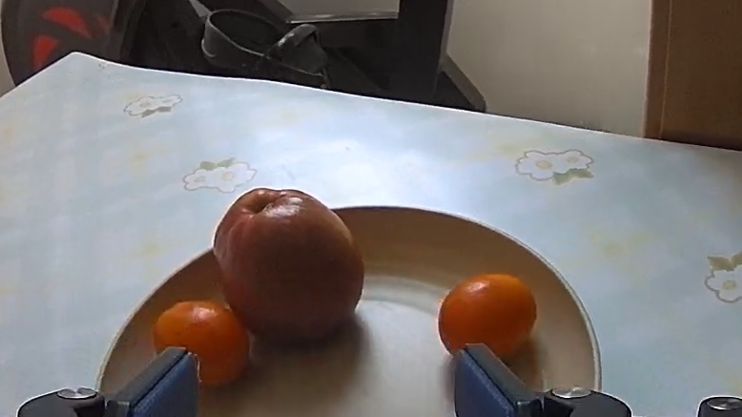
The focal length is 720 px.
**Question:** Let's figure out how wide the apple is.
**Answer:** Close to 60 millimetres.

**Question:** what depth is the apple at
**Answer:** Somewhere near 283 millimetres.

